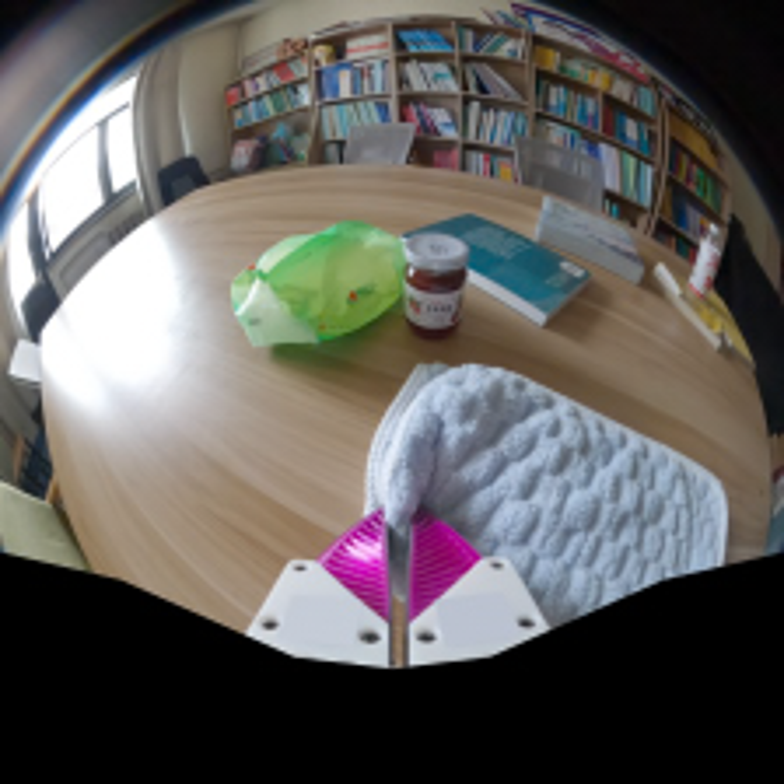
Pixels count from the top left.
The estimated width of the small jar @ (435,274) is 5 cm.
The estimated depth of the small jar @ (435,274) from the camera is 24 cm.
Between the teal book @ (526,274) and the white textured towel @ (589,509), the greater distance from the camera belongs to the teal book.
